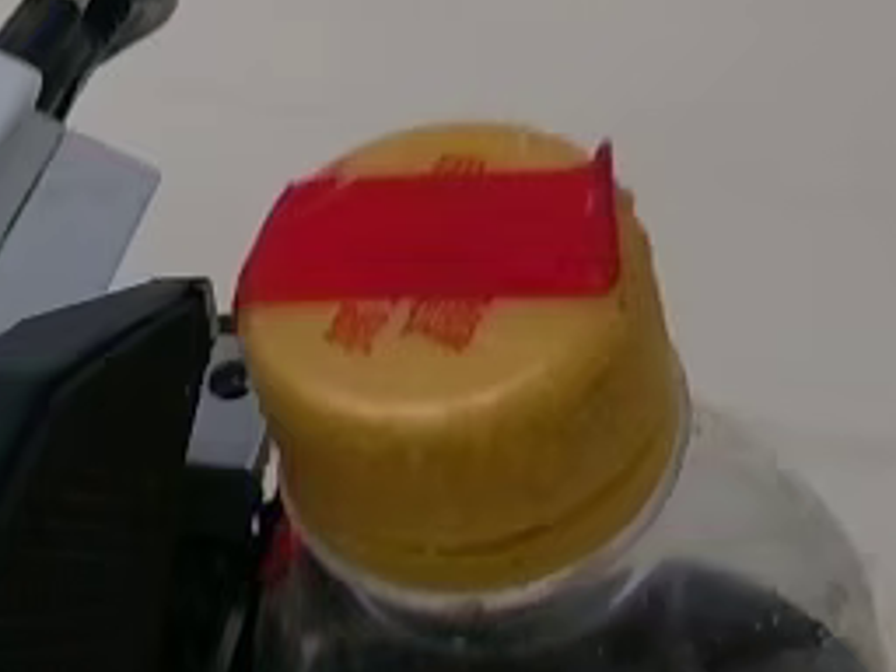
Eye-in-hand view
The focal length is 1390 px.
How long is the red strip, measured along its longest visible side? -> 0.025 m
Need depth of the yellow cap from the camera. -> 0.083 m
